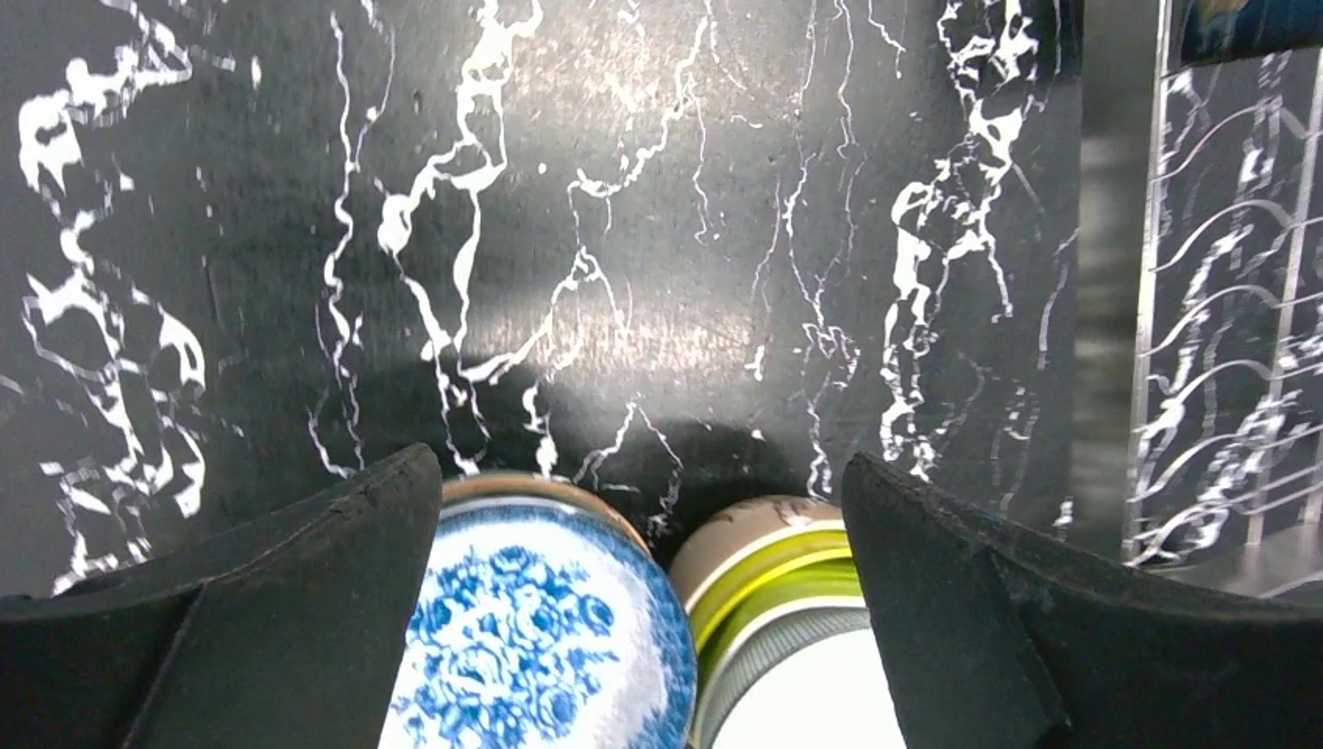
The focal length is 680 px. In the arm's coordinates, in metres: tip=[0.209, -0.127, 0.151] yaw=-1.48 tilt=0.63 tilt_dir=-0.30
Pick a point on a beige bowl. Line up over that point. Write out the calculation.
Beige bowl: pixel (760, 521)
Spot straight below the gripper: (552, 328)
Gap right in the picture ≈ 0.073 m
Gap up in the picture ≈ -0.071 m
Picture right, in the arm's axes = (cos(yaw), sin(yaw)) = (cos(-1.48), sin(-1.48)) = (0.091, -0.996)
Picture up, in the arm's axes = (-sin(yaw), cos(yaw)) = (0.996, 0.091)
Move = gap right * picture right + gap up * picture up = 0.073 * (0.091, -0.996) + (-0.071) * (0.996, 0.091) = (-0.064, -0.079) m
Target = tip + move = (0.209, -0.127) + (-0.064, -0.079) = (0.145, -0.206) m
Length of the move = sqrt((-0.064)^2 + (-0.079)^2) = 0.102 m
Already lined up (within 0.02 m)? 0.102 >= 0.02, so no
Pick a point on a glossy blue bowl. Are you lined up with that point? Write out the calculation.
Glossy blue bowl: pixel (548, 662)
Spot straight below the gripper: (552, 328)
Gap right in the picture ≈ -0.014 m
Gap up in the picture ≈ -0.114 m
Picture right, in the arm's axes = (cos(yaw), sin(yaw)) = (cos(-1.48), sin(-1.48)) = (0.091, -0.996)
Picture up, in the arm's axes = (-sin(yaw), cos(yaw)) = (0.996, 0.091)
Move = gap right * picture right + gap up * picture up = -0.014 * (0.091, -0.996) + (-0.114) * (0.996, 0.091) = (-0.115, 0.004) m
Target = tip + move = (0.209, -0.127) + (-0.115, 0.004) = (0.094, -0.123) m
Length of the move = sqrt((-0.115)^2 + 0.004^2) = 0.115 m
Lined up (within 0.02 m)? 0.115 >= 0.02, so no
